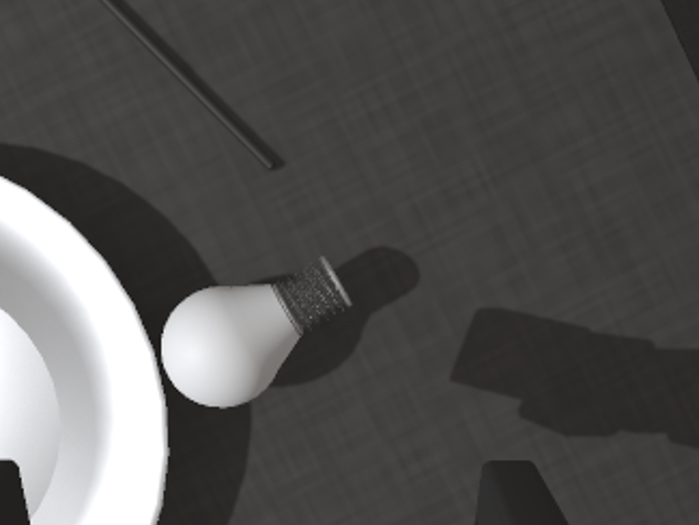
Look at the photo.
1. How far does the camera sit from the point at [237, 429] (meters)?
0.208 meters
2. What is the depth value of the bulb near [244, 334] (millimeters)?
178 millimeters
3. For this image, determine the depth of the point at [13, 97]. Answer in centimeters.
20.6 centimeters
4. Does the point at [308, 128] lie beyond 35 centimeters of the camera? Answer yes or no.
no
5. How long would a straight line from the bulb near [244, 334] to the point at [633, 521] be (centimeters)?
13.7 centimeters
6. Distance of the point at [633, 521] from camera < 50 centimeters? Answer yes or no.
yes
